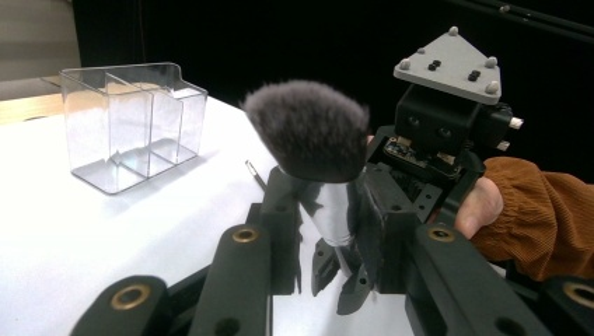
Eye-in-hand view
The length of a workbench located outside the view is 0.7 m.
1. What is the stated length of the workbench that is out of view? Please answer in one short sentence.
The stated length of the workbench is 0.7 m.
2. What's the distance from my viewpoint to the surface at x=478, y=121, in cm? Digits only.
17.2
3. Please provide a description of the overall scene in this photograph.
Dark gripper fingers in the foreground hold a brush with dark bristles above a white surface. A clear, compartmented container stands on the left, while a person's hand and a brown corduroy sleeve are visible on the right beside a second black device. The background is largely black.
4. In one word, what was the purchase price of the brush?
Unknown
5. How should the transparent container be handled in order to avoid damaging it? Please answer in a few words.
Gently, without squeezing or dropping it.
